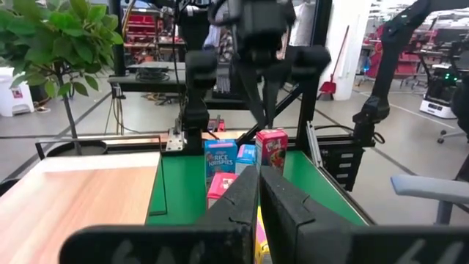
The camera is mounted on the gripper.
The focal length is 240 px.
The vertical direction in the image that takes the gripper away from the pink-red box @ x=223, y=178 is up.
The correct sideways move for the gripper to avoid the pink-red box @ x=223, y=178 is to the right.
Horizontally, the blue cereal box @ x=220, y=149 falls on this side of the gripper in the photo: left
